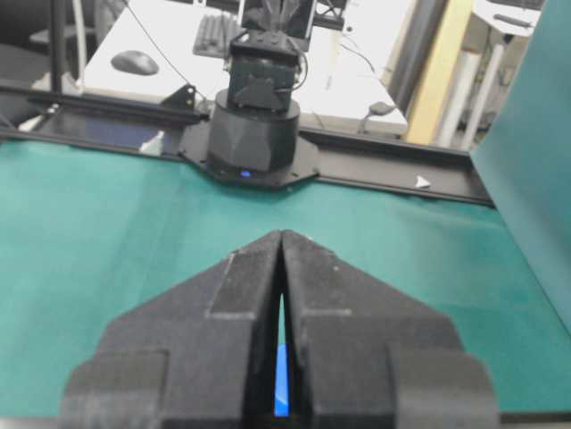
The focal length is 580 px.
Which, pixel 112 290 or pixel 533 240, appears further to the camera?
pixel 533 240

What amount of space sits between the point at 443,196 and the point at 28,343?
543 mm

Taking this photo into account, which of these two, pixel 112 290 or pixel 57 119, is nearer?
pixel 112 290

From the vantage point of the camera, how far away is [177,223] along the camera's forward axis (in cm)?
62.3

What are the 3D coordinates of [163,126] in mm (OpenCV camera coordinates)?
(-171, -140, 840)

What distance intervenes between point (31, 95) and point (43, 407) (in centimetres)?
57.8

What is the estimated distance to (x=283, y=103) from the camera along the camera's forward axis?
0.65 m

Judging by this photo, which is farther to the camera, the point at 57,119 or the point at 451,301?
the point at 57,119

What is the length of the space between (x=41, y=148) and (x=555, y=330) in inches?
24.63

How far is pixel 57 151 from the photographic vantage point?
0.73m

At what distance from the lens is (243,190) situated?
71.0 centimetres

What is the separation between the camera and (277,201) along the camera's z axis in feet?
2.30

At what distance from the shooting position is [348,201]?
729 millimetres

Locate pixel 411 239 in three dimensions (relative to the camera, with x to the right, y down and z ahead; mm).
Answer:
(149, 19, 666)

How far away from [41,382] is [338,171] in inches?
19.90

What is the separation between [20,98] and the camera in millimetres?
847

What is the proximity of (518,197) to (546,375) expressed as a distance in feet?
0.83

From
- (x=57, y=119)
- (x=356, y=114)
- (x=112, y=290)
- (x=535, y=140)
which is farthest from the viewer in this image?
(x=356, y=114)

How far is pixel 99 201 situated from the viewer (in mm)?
642

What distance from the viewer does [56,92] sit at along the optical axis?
33.13 inches

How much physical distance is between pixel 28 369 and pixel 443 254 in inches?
17.15

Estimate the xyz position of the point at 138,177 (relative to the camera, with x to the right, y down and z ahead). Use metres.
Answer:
(-0.173, -0.056, 0.703)

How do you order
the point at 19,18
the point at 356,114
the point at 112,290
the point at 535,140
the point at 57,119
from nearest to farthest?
the point at 112,290, the point at 535,140, the point at 57,119, the point at 356,114, the point at 19,18
